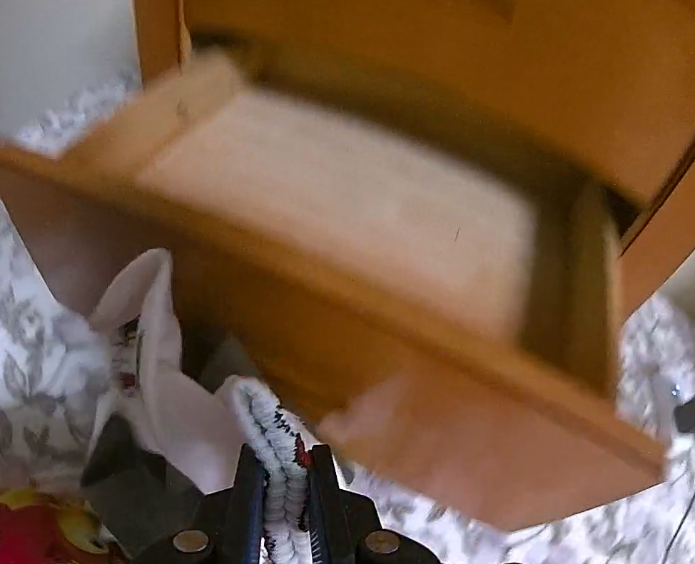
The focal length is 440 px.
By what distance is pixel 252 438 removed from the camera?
0.100 meters

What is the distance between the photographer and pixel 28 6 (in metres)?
0.730

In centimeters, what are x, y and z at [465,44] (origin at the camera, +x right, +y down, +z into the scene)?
(8.1, -15.5, 24.8)

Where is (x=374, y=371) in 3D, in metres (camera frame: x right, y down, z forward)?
(0.011, 0.037, 0.178)

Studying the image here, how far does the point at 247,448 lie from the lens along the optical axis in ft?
0.328

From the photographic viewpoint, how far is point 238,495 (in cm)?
8.4

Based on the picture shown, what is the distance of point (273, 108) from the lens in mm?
405

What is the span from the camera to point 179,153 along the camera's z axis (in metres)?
0.342

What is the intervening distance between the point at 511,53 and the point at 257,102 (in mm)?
259

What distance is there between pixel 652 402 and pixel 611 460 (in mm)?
487

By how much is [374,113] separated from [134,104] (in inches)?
9.26

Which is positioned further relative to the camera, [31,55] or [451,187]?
[31,55]

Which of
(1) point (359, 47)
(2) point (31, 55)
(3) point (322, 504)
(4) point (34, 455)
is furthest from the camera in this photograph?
(2) point (31, 55)

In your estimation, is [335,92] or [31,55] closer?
[335,92]

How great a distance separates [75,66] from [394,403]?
1.130 meters

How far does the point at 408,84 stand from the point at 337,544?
40.2 cm

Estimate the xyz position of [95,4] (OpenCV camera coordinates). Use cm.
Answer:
(-50.9, -64.0, 70.2)

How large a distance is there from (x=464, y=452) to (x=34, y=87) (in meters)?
1.381

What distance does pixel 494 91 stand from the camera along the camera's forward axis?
0.263 meters

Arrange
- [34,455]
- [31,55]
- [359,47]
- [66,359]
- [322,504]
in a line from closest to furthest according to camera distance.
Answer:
[322,504] → [359,47] → [34,455] → [66,359] → [31,55]

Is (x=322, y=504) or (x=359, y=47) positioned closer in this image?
(x=322, y=504)

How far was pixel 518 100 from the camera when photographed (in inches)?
10.23

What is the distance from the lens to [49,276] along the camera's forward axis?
0.840ft
